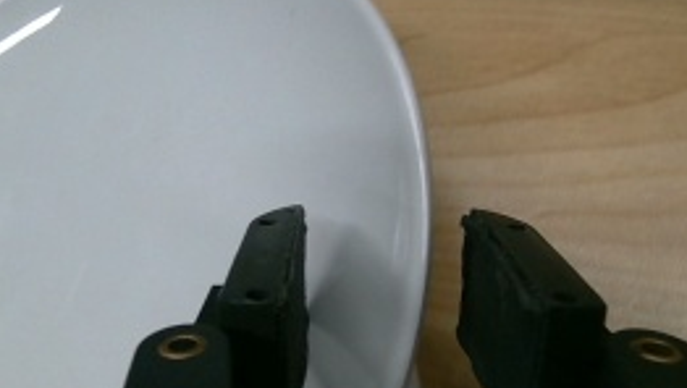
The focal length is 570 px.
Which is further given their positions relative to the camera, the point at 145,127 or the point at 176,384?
the point at 145,127

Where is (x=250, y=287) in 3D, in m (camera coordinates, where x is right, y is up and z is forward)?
(-0.013, -0.013, 0.076)

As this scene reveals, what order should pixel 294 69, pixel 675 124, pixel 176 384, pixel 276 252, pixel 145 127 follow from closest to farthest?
pixel 176 384 < pixel 276 252 < pixel 675 124 < pixel 294 69 < pixel 145 127

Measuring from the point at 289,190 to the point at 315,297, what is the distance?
3.6 cm

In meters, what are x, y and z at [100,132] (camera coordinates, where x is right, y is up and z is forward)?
(-0.076, 0.019, 0.181)

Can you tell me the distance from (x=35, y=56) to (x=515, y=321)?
0.185 metres

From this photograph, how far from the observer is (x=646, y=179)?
127mm

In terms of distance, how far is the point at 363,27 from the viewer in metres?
0.133

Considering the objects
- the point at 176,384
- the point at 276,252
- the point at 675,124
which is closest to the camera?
the point at 176,384

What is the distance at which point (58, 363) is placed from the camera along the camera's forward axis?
15.2 centimetres

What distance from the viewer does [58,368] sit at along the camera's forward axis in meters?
0.151

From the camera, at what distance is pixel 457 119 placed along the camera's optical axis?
15.6cm

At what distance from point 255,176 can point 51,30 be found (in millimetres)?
101

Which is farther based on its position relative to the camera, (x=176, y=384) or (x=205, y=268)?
(x=205, y=268)

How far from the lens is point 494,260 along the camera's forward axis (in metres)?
0.085

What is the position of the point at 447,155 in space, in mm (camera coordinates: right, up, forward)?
(27, 10, 151)

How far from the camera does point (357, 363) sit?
9.4 centimetres

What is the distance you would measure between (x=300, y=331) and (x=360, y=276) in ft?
0.072

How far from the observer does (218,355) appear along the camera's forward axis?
6.7 cm

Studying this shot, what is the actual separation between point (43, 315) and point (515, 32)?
15.9 cm

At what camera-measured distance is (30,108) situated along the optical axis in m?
0.191

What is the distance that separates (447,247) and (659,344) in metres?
0.069

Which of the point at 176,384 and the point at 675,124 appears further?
the point at 675,124
